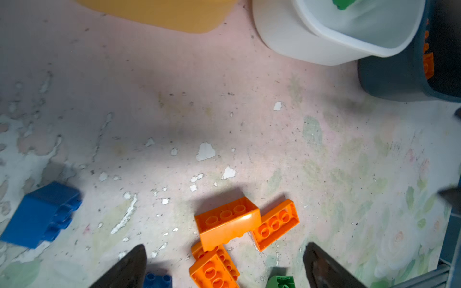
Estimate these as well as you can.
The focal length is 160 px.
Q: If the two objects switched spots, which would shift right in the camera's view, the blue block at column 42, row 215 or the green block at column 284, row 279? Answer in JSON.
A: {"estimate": "the blue block"}
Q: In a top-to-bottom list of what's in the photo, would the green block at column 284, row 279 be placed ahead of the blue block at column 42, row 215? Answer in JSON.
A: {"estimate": "no"}
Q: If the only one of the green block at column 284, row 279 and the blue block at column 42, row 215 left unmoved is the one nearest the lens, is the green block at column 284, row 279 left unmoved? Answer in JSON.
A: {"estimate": "no"}
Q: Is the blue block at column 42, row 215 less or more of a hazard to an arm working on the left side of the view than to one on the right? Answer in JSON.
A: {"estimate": "more"}
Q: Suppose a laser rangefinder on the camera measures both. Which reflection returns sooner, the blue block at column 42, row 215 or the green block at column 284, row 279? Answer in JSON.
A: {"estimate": "the blue block"}
